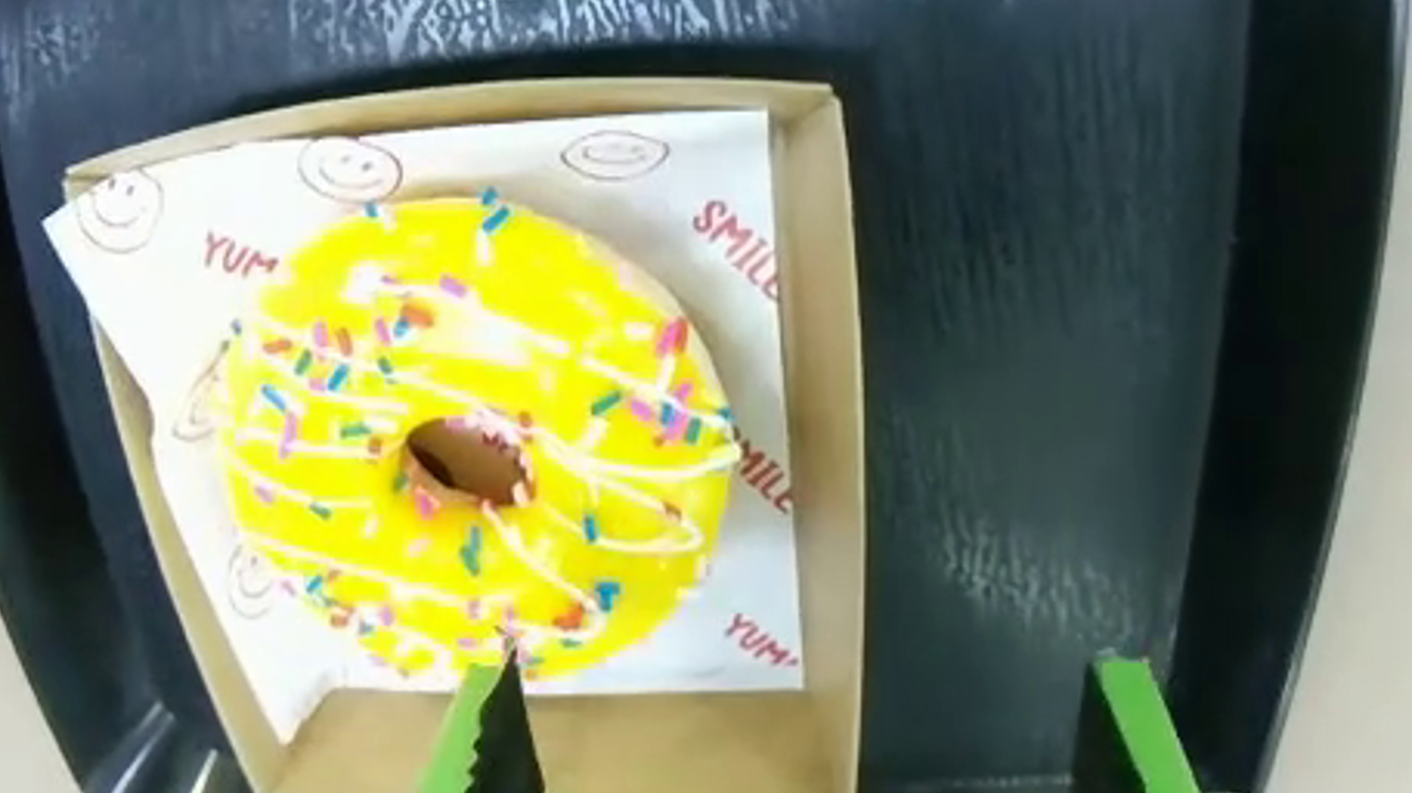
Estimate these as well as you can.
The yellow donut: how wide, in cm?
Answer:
8.7 centimeters
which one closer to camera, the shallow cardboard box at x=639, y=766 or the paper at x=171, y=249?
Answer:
The paper
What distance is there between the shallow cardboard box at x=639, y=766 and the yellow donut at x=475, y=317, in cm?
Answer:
10.4 centimeters
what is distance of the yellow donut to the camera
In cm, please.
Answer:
17.1 centimeters
